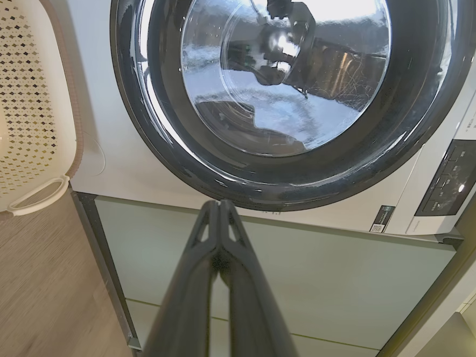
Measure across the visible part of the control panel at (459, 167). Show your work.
Physical span ≈ 14.7 cm
Opposite edges: (433, 216), (475, 140)
Span in the image = √((475 − 433)² + (216 − 140)²) = 87 px
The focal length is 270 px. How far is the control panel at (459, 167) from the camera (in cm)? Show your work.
Distance = focal length × physical span / span in the image = 270 × 14.7 / 87 = 45.6 cm
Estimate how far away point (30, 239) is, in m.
0.55
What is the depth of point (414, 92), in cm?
34.7
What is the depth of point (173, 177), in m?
0.54
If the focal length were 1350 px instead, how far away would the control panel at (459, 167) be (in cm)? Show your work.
Distance = focal length × physical span / span in the image = 1350 × 14.7 / 87 = 228.1 cm
